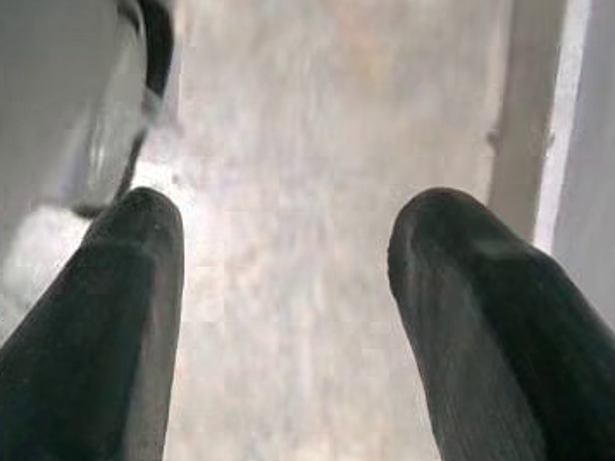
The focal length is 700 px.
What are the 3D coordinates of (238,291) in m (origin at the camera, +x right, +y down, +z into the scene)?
(-0.064, 0.056, 0.648)

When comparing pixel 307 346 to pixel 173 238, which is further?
pixel 307 346

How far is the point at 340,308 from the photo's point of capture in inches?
26.47

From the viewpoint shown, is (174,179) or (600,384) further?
(174,179)

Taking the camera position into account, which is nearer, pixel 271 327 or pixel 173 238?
pixel 173 238

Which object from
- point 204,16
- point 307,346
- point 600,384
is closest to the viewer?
point 600,384

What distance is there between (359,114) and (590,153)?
18.6cm

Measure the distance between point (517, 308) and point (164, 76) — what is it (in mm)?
537

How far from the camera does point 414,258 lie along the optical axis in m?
0.097

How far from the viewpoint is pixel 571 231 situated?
0.557 meters

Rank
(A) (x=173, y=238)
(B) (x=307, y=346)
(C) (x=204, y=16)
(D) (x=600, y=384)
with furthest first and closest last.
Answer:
(B) (x=307, y=346), (C) (x=204, y=16), (A) (x=173, y=238), (D) (x=600, y=384)

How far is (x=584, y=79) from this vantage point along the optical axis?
52.7 centimetres

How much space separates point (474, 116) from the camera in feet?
2.095

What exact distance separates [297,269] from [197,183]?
0.405 ft

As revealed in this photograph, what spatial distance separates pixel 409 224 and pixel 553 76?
499 millimetres

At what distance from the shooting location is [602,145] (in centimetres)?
51.6

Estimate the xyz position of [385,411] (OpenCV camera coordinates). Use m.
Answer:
(0.074, 0.177, 0.716)

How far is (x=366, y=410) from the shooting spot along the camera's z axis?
71.1 cm

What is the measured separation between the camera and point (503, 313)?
0.236 ft

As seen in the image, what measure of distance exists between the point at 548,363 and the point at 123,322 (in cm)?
3.9

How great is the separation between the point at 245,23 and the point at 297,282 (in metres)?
0.240

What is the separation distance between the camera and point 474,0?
1.992ft

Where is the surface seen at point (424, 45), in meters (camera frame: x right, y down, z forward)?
(0.100, -0.160, 0.611)
